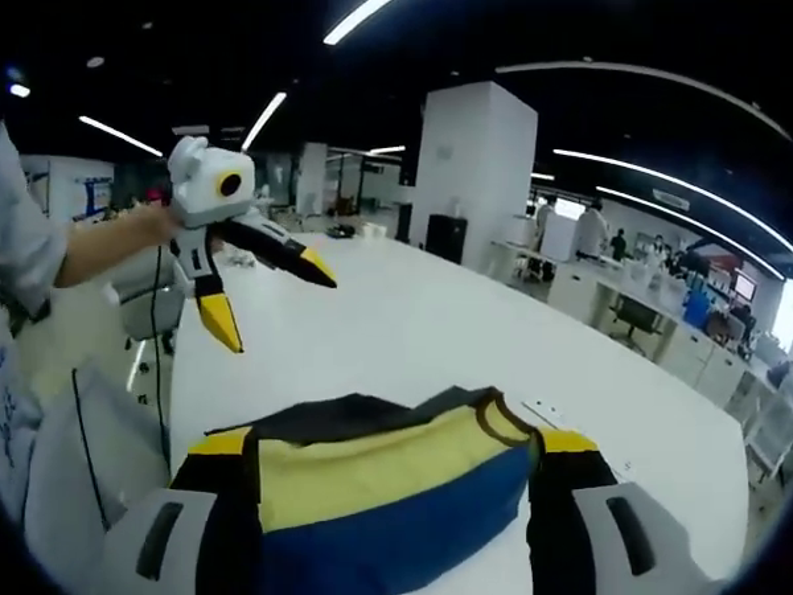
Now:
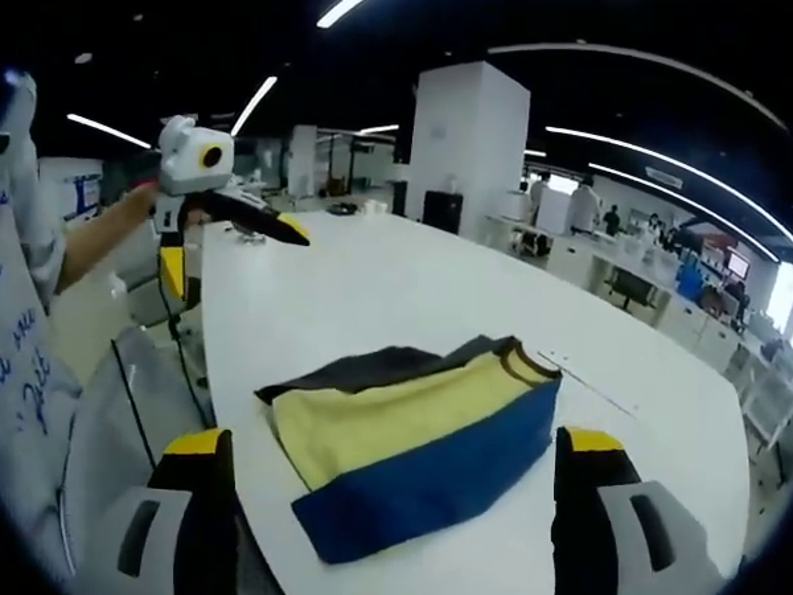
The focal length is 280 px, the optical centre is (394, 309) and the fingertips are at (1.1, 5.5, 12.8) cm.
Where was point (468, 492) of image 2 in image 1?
[411, 563]
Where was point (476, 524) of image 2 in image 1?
out of view
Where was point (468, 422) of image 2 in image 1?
[427, 486]
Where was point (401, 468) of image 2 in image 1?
[342, 532]
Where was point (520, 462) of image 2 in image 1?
[481, 531]
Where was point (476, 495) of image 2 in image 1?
[420, 567]
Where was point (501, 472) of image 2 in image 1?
[457, 542]
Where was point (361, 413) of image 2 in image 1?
[307, 467]
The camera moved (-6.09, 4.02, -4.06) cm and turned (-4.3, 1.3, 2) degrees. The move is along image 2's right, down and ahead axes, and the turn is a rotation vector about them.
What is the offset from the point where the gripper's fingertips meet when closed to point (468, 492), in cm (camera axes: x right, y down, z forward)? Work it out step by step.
Match in image 1: (411, 563)
Lens distortion: too large to triangulate
Depth ≈ 24.6 cm
Right of the camera ≈ 8.0 cm
Down from the camera ≈ 19.6 cm
From the fingertips = (right, down, depth) − fingertips = (8.0, 19.6, 24.6) − (1.1, 5.5, 12.8) = (6.9, 14.1, 11.8) cm
If I closed now, would that point be between the fingertips? no
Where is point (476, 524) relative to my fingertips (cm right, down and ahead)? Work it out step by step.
Match in image 1: out of view, so can't triangulate
Depth ≈ 22.4 cm
Right of the camera ≈ 8.8 cm
Down from the camera ≈ 22.9 cm
From the fingertips = (right, down, depth) − fingertips = (8.8, 22.9, 22.4) − (1.1, 5.5, 12.8) = (7.7, 17.4, 9.6) cm
If I closed now, would that point be between the fingertips? no
